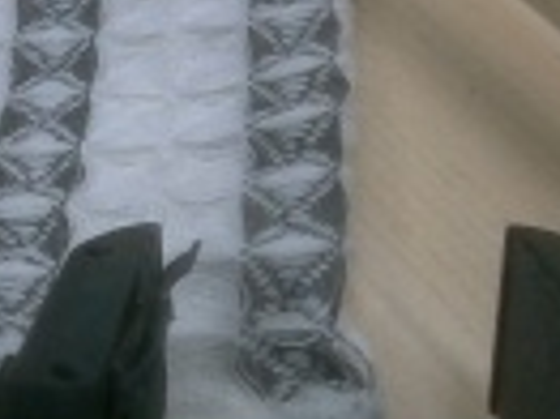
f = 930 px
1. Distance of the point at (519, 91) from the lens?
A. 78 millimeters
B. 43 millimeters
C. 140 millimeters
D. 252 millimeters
C
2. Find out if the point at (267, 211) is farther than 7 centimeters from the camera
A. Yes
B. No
A
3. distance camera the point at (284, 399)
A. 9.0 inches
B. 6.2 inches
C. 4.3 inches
C
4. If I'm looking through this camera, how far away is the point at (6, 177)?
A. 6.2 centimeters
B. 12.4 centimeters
B
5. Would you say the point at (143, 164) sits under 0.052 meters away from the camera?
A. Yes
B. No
B
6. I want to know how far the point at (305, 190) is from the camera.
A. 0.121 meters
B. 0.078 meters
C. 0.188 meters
A
